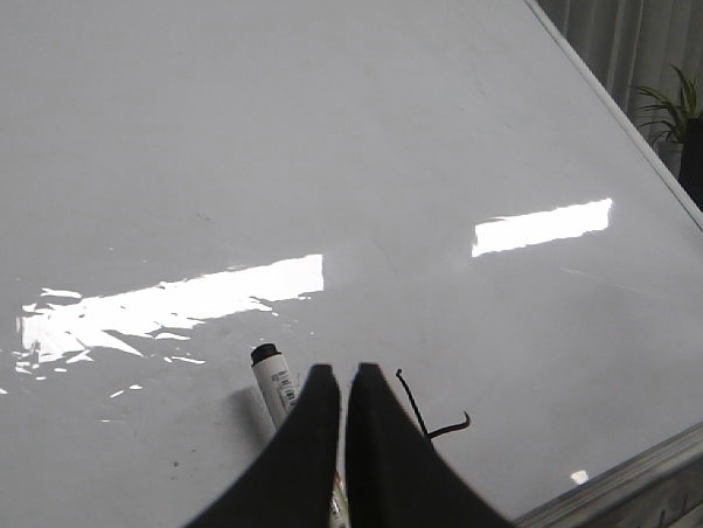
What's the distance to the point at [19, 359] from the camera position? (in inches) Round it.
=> ~10in.
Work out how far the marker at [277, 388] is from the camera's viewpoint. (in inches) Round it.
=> ~11in.
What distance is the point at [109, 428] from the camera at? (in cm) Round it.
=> ~27cm.
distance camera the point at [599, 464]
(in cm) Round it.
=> ~37cm.
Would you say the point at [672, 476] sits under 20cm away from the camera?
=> No.
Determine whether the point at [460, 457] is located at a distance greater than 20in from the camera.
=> No.
